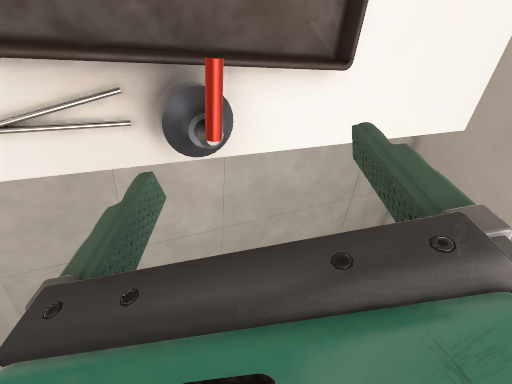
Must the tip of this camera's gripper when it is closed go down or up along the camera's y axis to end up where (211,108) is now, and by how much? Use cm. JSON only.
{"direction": "up", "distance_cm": 4.9}

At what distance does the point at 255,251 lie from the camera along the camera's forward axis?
2.63 inches

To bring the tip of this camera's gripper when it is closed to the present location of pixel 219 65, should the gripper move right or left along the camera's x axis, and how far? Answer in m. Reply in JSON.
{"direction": "left", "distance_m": 0.024}

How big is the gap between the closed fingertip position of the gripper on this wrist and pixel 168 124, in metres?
0.128

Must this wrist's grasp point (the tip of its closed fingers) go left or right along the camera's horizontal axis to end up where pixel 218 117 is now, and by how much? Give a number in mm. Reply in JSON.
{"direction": "left", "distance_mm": 27}

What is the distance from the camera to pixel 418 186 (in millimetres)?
90

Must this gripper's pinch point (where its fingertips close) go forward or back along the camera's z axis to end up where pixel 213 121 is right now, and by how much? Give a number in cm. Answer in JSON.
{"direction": "forward", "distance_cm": 6.1}

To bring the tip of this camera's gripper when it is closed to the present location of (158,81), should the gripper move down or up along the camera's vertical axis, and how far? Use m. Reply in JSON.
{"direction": "up", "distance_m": 0.094}

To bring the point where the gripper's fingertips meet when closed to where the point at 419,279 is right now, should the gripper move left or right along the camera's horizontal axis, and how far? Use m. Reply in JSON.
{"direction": "right", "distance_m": 0.033}

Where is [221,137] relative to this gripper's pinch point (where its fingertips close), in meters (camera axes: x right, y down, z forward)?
(-0.027, -0.030, 0.073)

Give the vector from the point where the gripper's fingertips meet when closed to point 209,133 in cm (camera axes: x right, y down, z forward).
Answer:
(-3.5, -3.2, 6.7)

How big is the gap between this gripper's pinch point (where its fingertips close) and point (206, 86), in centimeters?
8.8

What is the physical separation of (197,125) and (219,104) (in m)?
0.036

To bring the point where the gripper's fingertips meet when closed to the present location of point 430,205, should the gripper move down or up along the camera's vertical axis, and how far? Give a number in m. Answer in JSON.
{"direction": "down", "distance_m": 0.020}

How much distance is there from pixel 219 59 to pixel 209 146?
0.229ft

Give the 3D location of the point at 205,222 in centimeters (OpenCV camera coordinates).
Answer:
(-25.0, 15.1, 133.4)

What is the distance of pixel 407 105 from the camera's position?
1.469 ft

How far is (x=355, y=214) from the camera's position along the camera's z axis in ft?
6.209

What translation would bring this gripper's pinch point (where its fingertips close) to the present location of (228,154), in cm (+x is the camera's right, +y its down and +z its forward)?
(-3.3, -3.2, 19.1)
